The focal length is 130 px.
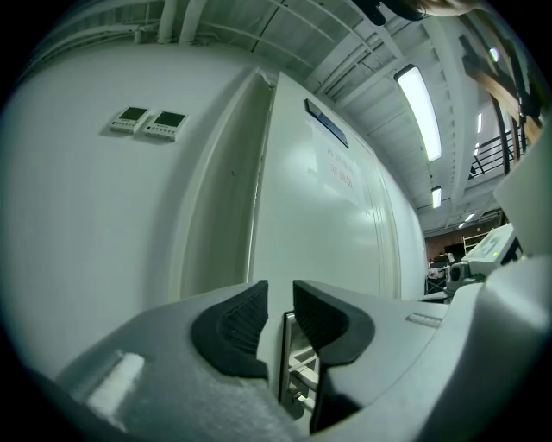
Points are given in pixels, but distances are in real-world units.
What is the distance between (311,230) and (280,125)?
0.818 feet

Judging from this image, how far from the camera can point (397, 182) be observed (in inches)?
54.00

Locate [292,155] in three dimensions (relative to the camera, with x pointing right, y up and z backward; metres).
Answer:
(0.032, 0.134, -0.262)

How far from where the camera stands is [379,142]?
1.236m

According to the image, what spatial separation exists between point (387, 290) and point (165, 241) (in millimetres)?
849

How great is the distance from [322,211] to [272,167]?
5.54 inches

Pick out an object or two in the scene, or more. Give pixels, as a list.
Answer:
- lock plate (292, 362)

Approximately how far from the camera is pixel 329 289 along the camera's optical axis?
81mm

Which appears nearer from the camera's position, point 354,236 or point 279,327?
point 279,327

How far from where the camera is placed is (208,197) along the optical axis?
0.209m

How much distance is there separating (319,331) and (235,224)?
0.197 meters

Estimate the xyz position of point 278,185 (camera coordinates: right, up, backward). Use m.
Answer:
(0.001, 0.057, -0.218)

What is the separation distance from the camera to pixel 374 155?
89.2 centimetres

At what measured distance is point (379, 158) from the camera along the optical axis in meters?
1.081

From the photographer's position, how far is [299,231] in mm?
222

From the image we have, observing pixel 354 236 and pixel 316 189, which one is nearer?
pixel 316 189

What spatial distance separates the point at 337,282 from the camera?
255mm

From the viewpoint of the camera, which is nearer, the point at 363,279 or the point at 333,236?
the point at 333,236
